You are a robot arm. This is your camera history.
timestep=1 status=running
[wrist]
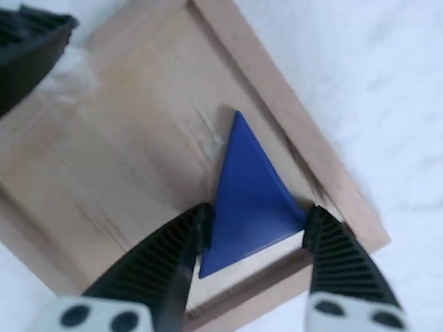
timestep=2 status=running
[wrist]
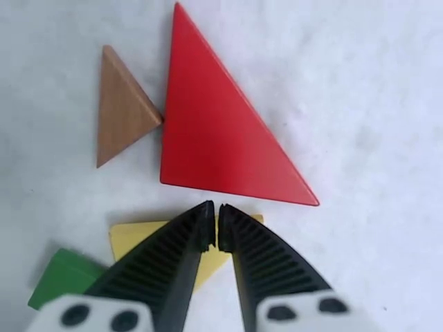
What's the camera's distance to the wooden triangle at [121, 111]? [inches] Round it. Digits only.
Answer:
5
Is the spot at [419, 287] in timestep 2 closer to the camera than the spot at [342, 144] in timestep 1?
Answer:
No
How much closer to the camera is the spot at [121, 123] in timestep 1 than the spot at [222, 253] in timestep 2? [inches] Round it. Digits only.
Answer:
1
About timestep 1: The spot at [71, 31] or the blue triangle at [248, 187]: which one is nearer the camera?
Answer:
spot at [71, 31]
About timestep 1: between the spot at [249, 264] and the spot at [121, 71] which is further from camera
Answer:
spot at [249, 264]
